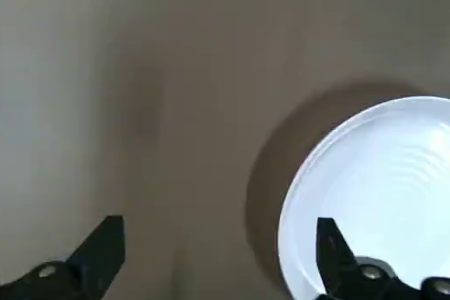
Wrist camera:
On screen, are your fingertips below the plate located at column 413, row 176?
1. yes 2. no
1. yes
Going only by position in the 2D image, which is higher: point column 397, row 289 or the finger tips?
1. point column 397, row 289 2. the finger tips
2. the finger tips
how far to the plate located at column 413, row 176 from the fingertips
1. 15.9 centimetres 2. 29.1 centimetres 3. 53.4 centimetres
1. 15.9 centimetres
